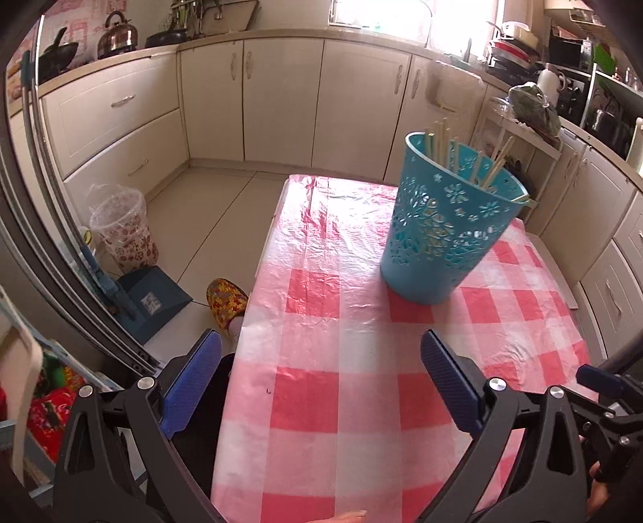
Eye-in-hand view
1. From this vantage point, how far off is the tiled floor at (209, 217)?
Roughly 1004 millimeters.
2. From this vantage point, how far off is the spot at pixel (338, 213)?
Roughly 362 millimeters.
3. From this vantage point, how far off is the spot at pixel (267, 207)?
Roughly 1082 millimeters.
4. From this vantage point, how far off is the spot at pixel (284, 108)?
Roughly 990 millimeters.
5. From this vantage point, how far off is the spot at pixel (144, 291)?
Roughly 690 millimeters.
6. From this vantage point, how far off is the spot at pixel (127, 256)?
Roughly 654 millimeters.
